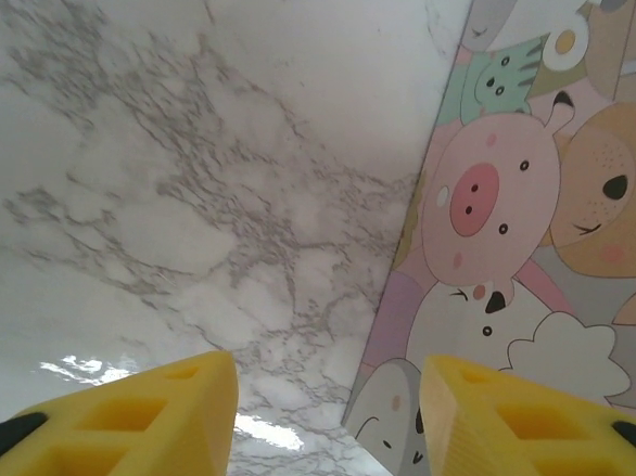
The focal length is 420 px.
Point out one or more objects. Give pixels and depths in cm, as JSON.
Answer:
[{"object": "bag", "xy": [523, 202], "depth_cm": 14.2}]

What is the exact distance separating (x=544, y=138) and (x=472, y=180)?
3.0 centimetres

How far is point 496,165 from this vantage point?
0.156m

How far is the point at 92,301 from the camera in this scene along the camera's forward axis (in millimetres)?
137

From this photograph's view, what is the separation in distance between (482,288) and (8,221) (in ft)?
0.497

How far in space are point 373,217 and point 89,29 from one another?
12.0cm

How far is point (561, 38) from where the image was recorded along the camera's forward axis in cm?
14.6

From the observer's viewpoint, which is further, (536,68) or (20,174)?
(536,68)

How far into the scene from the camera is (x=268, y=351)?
16.7 centimetres

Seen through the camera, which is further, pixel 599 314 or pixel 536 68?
pixel 536 68

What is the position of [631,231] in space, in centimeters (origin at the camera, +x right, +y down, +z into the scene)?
(8.4, -0.2, 11.0)

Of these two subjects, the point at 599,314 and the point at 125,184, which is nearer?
the point at 599,314

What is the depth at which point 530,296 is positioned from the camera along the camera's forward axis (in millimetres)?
131

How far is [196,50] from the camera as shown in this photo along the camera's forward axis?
0.467 feet

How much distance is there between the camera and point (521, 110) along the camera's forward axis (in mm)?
153

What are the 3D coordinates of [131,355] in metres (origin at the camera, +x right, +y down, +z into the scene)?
(-0.063, 0.040, 0.144)

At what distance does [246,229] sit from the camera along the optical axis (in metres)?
0.157

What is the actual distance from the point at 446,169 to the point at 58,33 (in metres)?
0.144
